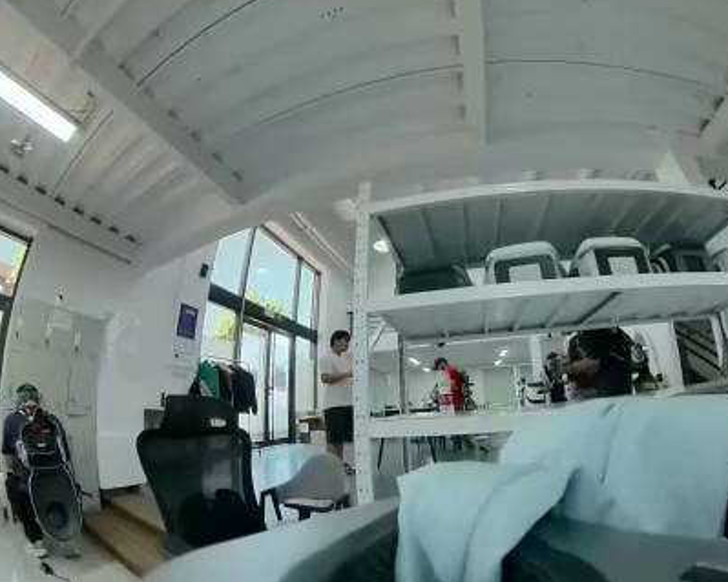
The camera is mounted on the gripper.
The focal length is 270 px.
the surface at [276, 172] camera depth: 2.32 meters
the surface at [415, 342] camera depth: 1.50 meters
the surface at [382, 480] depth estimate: 2.62 meters
